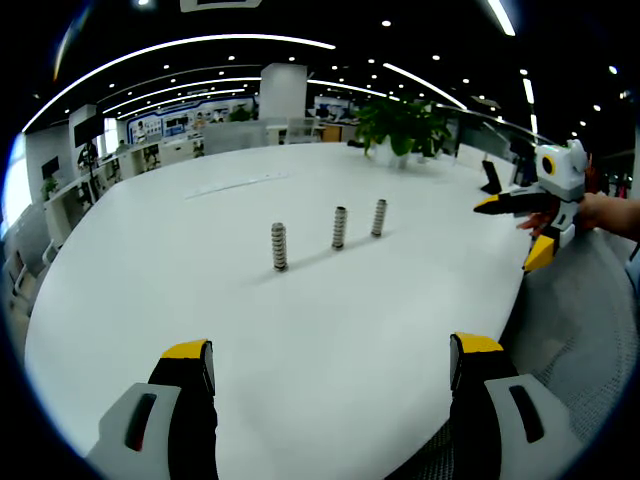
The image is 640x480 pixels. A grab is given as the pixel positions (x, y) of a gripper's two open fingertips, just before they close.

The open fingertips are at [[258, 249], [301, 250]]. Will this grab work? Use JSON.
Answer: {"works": true}

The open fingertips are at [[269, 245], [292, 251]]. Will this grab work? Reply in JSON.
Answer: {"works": true}

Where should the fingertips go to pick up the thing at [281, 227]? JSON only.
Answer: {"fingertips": [[261, 263], [295, 237]]}

